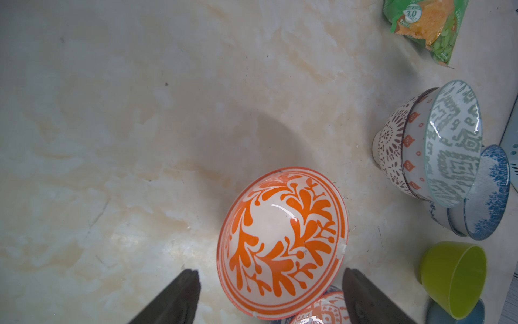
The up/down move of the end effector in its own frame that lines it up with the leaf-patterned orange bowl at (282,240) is 5.8 cm down.
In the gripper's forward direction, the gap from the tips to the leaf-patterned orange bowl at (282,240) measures 7.2 cm.
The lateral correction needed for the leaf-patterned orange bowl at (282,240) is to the right.
